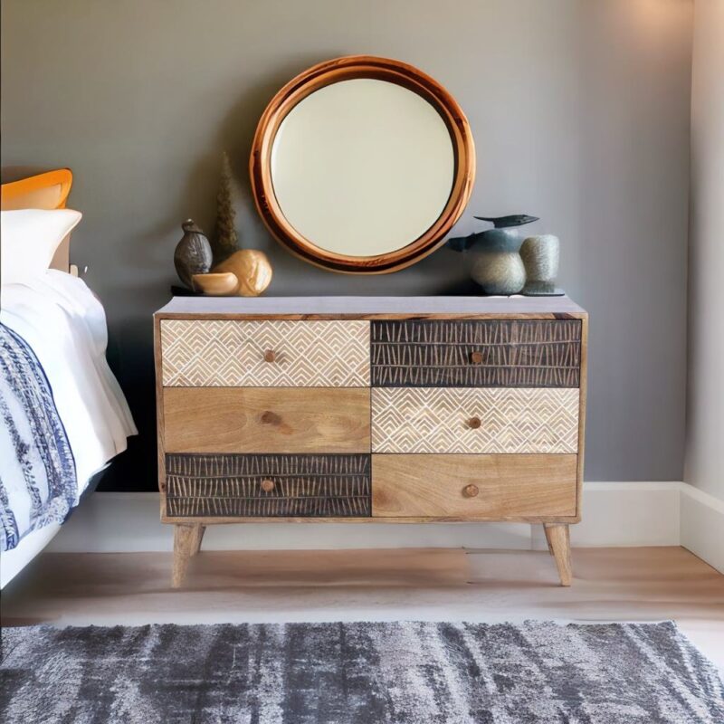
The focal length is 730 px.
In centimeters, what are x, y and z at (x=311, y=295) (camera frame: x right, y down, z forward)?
(-15, -20, 214)

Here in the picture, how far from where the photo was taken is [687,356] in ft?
7.12

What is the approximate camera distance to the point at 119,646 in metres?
1.56

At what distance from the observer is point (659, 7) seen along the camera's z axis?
2062mm

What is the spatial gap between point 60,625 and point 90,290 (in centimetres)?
91

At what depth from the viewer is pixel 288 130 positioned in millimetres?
2061

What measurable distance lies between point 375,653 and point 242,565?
25.8 inches

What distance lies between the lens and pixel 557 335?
5.78ft

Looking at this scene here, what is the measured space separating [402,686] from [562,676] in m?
0.32

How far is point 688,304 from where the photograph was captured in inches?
84.8

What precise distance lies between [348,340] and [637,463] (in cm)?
103

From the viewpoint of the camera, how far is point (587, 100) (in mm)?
2092

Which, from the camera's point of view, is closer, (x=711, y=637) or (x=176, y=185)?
(x=711, y=637)

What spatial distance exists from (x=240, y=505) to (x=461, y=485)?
1.81 feet

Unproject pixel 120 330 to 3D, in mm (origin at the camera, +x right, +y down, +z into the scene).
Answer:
(-709, -92, 2148)

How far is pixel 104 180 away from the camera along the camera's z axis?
2098mm

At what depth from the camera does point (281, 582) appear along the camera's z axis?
195 centimetres

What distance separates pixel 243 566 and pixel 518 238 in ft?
3.91

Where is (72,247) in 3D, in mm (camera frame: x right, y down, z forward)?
(-835, -331, 2111)

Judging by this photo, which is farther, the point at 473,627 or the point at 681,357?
the point at 681,357

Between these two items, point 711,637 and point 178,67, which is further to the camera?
point 178,67
